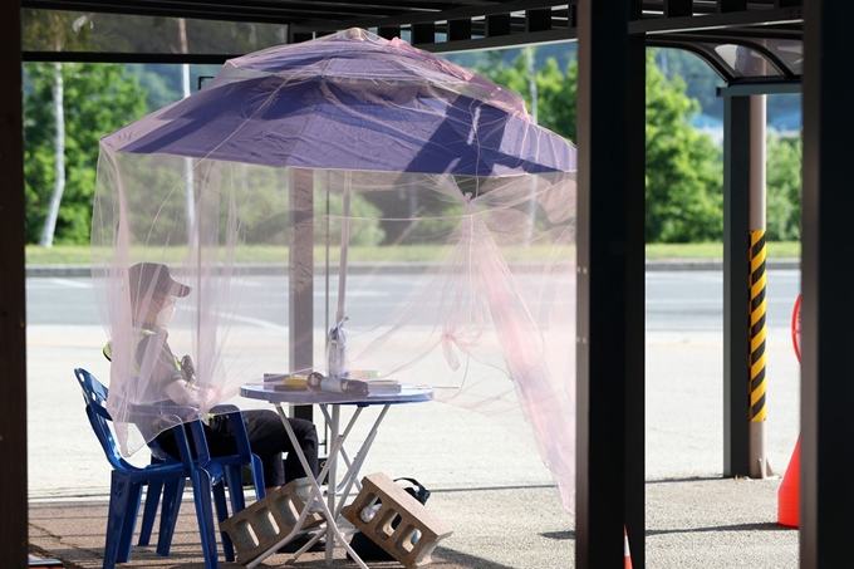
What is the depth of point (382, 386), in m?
10.85
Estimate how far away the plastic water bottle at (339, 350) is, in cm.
1098.8
